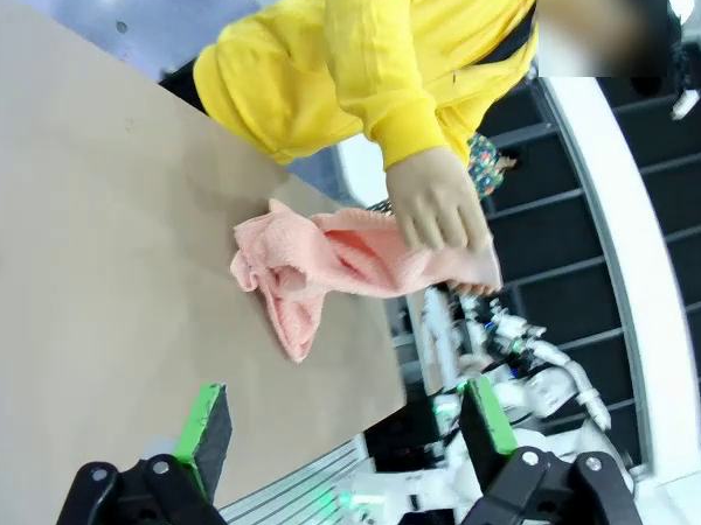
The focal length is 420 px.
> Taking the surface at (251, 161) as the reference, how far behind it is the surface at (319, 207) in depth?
24 cm more distance.
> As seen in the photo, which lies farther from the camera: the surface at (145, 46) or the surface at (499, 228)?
It would be the surface at (499, 228).
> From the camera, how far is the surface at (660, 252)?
Roughly 320 cm from the viewpoint.
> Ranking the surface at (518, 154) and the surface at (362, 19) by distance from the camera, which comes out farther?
I'd go with the surface at (518, 154).
